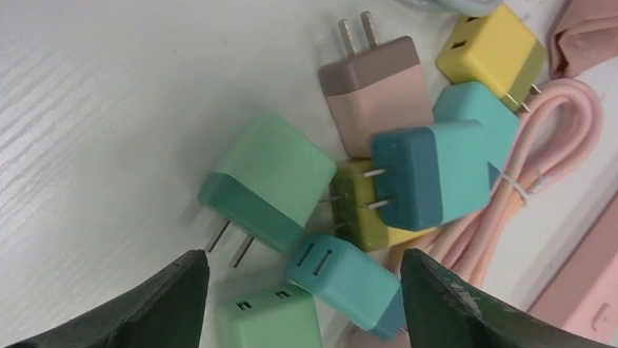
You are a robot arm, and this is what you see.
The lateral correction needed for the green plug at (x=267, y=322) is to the left.
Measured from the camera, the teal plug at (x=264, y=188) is 17.7cm away.
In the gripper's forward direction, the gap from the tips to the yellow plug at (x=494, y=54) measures 11.8cm.
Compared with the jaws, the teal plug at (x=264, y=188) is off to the left.
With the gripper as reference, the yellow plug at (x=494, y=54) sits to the right.
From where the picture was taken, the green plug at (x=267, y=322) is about 18.4cm away.
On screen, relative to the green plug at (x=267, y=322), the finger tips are higher.
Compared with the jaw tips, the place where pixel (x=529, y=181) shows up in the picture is higher.
